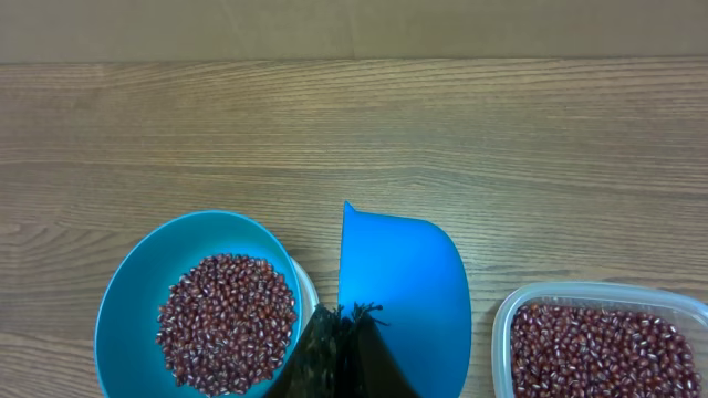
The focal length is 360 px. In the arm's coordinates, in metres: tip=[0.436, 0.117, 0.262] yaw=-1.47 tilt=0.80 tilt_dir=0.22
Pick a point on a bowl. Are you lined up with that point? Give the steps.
Bowl: at (210, 232)
Spot straight below the gripper: (386, 332)
Gap right in the picture ~ -0.153 m
Gap up in the picture ~ 0.083 m
Picture right, in the arm's axes = (cos(yaw), sin(yaw)) = (cos(-1.47), sin(-1.47)) = (0.101, -0.995)
Picture up, in the arm's axes = (-sin(yaw), cos(yaw)) = (0.995, 0.101)
Move = gap right * picture right + gap up * picture up = -0.153 * (0.101, -0.995) + 0.083 * (0.995, 0.101) = (0.067, 0.161) m
Target = tip + move = (0.436, 0.117) + (0.067, 0.161) = (0.503, 0.278) m
Distance to move = sqrt(0.067**2 + 0.161**2) = 0.174 m
Lined up (within 0.02 m)? 0.174 >= 0.02, so no
